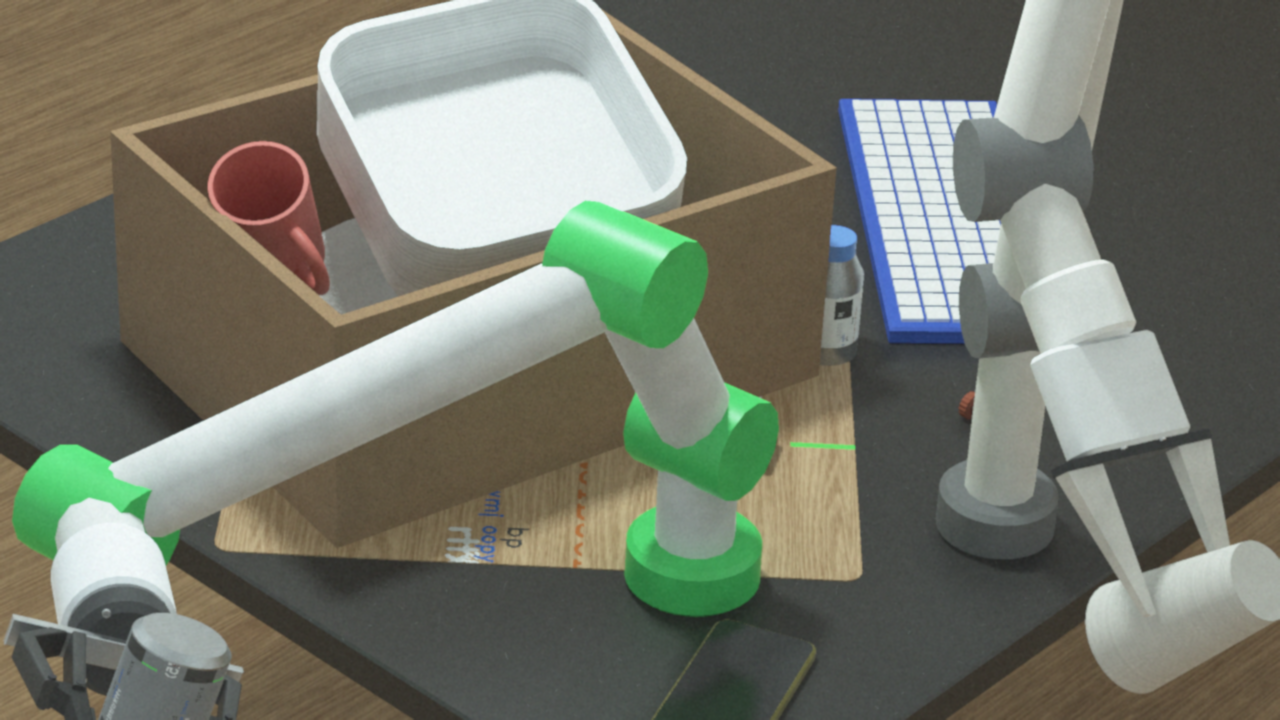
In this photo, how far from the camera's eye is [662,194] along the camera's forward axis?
2.18 m

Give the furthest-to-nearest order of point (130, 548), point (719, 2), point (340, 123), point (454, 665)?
point (719, 2), point (340, 123), point (454, 665), point (130, 548)

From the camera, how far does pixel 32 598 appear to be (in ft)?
10.42

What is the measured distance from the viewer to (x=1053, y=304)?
1.86 m

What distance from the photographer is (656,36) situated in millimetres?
2786

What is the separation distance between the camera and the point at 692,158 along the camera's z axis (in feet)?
7.79

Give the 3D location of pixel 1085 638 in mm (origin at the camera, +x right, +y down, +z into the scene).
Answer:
(435, 272, 3193)

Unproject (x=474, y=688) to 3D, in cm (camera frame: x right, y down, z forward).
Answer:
(-10.2, 20.3, 202.0)

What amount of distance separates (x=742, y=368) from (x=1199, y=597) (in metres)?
0.55

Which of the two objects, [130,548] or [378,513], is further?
[378,513]

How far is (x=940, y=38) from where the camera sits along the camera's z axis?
280.6 centimetres

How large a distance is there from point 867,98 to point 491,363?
881mm

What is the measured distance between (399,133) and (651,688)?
0.48 m

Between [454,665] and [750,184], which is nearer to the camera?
[454,665]

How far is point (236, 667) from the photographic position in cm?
179.8

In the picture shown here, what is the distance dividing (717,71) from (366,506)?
2.400ft

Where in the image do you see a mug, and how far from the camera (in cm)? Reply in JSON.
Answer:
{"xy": [273, 206], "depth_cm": 224.8}

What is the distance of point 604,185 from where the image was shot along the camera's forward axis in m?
2.27
